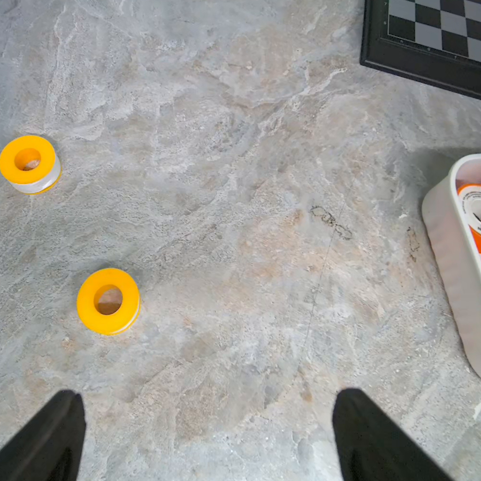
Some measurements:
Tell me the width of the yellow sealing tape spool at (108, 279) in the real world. 62 millimeters
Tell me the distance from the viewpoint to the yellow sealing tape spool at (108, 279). 329 millimeters
